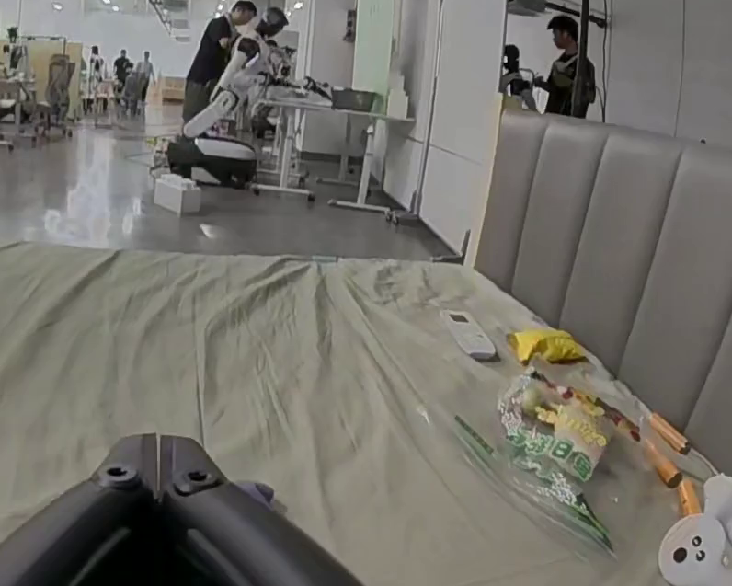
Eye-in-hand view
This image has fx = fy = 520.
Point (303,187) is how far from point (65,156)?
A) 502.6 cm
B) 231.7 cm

B)

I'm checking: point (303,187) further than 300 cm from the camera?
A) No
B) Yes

B)

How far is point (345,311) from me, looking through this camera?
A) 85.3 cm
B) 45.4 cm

A)

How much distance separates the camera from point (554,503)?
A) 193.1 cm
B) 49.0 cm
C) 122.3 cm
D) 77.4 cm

B)

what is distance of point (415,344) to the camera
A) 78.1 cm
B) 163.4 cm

A)

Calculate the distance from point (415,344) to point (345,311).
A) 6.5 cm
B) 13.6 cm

B)

